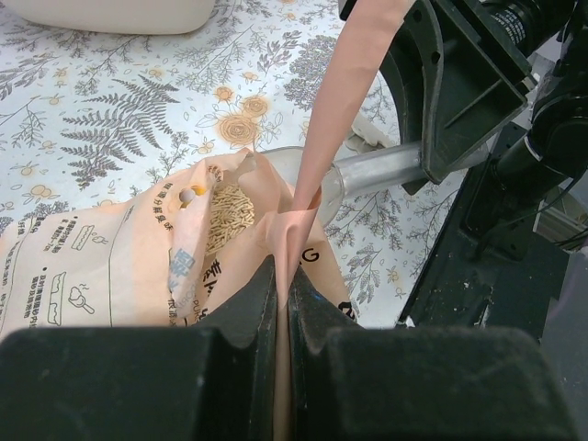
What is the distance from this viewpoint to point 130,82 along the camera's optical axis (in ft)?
1.293

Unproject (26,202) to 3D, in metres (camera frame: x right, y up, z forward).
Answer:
(-0.225, 0.018, 0.307)

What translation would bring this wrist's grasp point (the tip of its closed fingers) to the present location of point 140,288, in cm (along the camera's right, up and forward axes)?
(-7.3, -1.5, 3.3)

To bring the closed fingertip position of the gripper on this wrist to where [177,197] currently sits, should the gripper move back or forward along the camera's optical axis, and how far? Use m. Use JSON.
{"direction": "forward", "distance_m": 0.052}

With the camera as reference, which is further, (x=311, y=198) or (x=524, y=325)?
(x=524, y=325)

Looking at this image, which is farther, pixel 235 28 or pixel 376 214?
pixel 235 28

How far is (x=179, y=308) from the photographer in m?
0.181

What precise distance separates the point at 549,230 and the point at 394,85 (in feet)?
0.894

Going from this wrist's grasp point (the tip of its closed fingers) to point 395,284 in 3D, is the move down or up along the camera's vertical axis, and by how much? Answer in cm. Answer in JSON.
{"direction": "down", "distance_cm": 3.8}

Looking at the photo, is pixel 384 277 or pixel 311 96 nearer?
pixel 384 277

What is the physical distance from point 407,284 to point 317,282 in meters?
0.212

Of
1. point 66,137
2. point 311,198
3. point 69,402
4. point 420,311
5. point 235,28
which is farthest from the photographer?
point 235,28

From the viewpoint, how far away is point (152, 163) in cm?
34.8

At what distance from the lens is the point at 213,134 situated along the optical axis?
1.241ft

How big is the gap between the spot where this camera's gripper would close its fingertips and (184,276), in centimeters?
5.9

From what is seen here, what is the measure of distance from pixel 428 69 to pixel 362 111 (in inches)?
7.93

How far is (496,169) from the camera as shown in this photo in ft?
1.327

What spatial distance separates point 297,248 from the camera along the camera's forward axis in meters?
0.113

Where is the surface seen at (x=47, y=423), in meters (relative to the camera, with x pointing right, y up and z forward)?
(-0.019, -0.016, 0.028)

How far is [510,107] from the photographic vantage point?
232 mm

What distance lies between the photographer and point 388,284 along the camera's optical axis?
1.080 ft

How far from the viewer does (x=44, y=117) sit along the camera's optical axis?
0.353m

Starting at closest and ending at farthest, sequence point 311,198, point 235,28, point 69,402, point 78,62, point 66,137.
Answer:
point 69,402
point 311,198
point 66,137
point 78,62
point 235,28

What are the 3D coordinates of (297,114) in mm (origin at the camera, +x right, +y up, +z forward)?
(12, 126, 413)

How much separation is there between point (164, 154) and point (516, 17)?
1.020 ft

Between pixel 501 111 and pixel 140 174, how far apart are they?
300 mm
